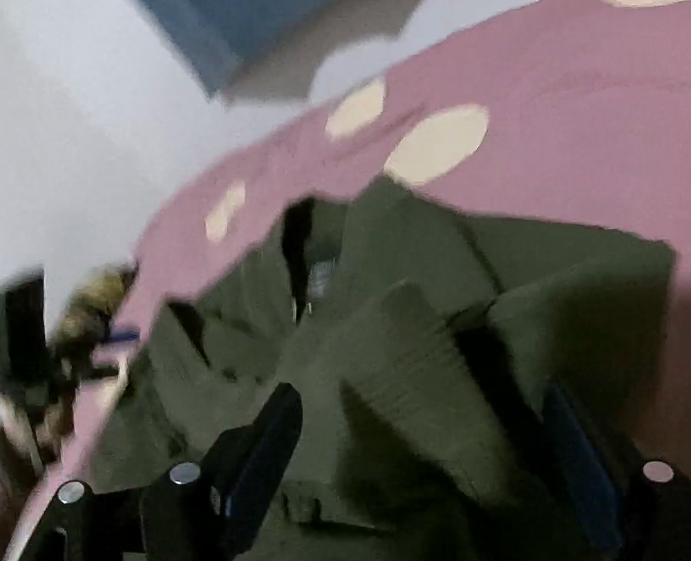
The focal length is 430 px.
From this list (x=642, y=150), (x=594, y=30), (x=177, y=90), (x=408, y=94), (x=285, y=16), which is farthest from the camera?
(x=177, y=90)

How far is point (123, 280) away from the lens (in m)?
0.958

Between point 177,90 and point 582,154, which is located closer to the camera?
point 582,154

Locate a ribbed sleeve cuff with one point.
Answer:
(411, 352)

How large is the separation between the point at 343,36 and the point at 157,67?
551mm

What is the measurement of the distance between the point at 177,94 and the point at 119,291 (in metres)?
0.521

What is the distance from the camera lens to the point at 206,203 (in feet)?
2.604

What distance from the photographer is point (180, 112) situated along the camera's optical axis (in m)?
1.065

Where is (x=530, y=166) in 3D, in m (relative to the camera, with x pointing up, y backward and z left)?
(0.089, -0.300, -0.140)

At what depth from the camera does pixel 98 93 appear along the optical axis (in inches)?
42.79

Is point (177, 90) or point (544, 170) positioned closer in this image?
point (544, 170)

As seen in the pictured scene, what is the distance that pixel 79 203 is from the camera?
1.220m

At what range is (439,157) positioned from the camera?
375mm

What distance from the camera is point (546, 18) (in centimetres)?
36.7

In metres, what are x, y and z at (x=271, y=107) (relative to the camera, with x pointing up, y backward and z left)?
(0.402, -0.945, 0.185)

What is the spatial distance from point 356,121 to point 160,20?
566 millimetres

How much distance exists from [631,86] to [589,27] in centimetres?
11.0

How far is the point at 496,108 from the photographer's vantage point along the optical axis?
0.357 metres
